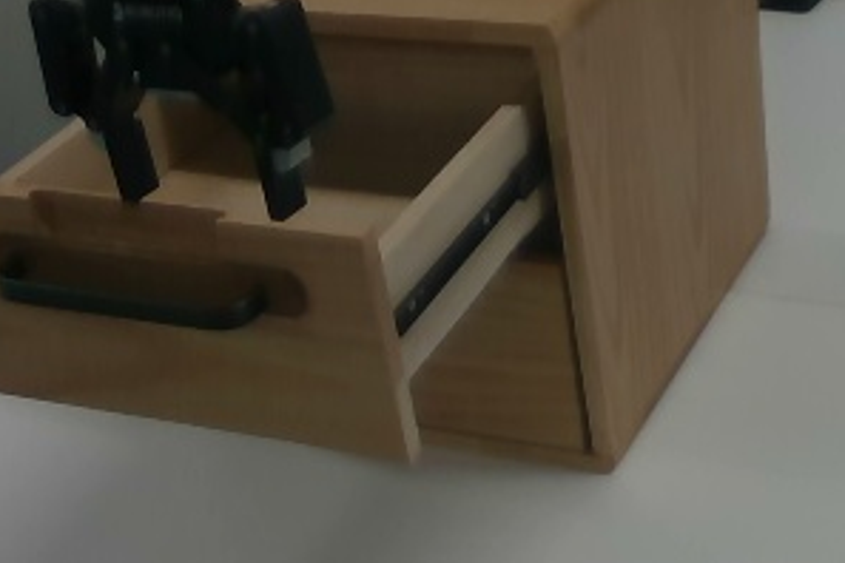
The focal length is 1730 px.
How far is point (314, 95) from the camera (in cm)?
77.1
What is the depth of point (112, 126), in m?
0.827
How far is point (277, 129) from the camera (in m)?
0.766
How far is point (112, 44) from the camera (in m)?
0.780
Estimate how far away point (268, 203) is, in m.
0.794
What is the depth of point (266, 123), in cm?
77.4
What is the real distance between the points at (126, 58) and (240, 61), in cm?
5.1
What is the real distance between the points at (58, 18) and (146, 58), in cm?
5.3
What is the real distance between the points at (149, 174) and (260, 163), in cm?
9.4
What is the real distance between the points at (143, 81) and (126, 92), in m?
0.020
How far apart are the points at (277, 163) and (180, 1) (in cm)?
8.3
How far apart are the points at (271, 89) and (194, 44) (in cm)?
4.3
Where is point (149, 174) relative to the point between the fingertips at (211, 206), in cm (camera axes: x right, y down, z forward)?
-3.5, -1.7, 2.1
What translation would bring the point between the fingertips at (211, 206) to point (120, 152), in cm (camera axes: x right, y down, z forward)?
-4.4, -2.6, 0.2
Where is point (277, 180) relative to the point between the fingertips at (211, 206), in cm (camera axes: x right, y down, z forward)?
3.7, -0.8, -4.0
